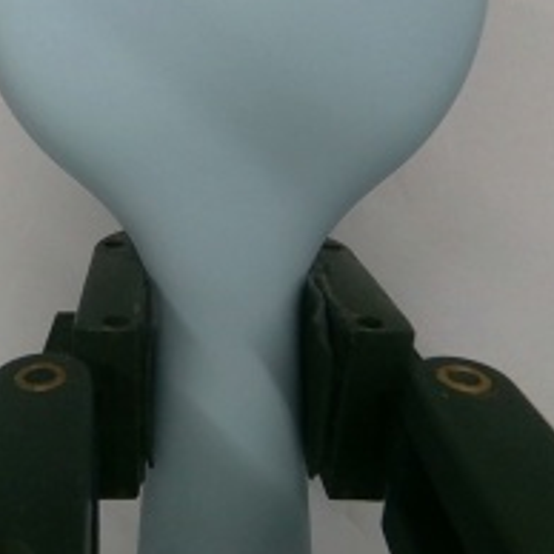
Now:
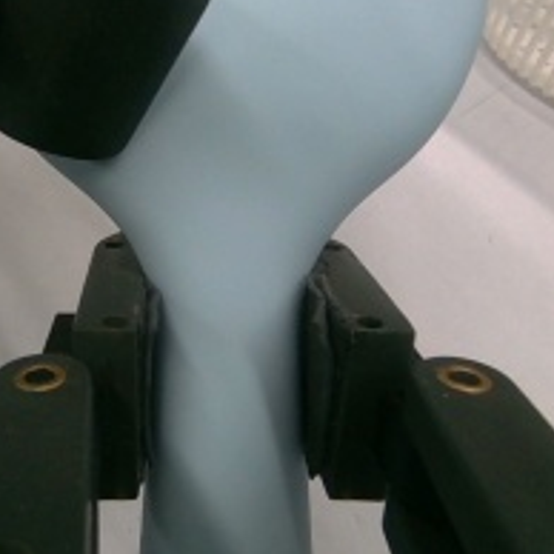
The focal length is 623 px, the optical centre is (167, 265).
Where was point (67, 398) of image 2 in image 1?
on the gripper
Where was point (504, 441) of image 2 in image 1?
on the gripper
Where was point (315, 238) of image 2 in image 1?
moved
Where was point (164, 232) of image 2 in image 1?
moved
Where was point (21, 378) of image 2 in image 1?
on the gripper
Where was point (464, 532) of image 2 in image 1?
on the gripper
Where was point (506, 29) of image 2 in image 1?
out of view
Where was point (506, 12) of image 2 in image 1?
out of view
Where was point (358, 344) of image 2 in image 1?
on the gripper
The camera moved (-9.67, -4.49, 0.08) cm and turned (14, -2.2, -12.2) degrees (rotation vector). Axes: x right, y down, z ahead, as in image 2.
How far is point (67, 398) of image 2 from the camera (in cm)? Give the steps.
In image 1: it moves with the camera, so can't triangulate
Depth ≈ 6.8 cm
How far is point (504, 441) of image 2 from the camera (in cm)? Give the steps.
In image 1: it moves with the camera, so can't triangulate
Depth ≈ 6.0 cm
